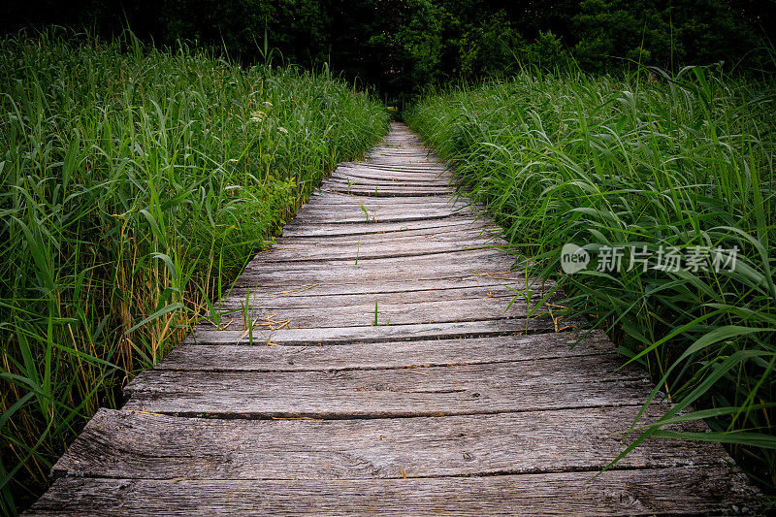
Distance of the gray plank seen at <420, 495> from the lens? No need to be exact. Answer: I'd estimate 77 centimeters.
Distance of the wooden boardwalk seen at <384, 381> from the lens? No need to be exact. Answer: I'd estimate 103 centimeters.
